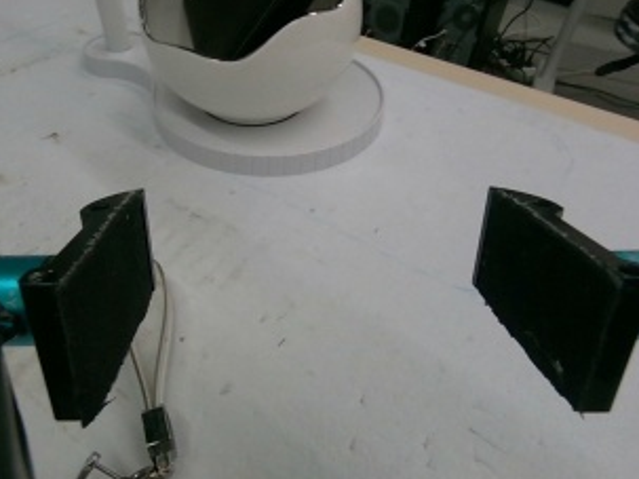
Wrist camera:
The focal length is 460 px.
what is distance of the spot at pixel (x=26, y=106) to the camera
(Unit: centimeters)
32.0 centimeters
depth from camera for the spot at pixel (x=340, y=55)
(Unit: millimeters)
266 millimeters
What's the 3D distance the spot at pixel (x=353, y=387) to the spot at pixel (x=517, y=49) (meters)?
2.028 meters
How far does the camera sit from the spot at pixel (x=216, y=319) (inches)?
8.2 inches
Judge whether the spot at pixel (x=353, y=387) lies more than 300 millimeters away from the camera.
nope
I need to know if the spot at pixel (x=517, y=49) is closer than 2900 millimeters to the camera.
yep
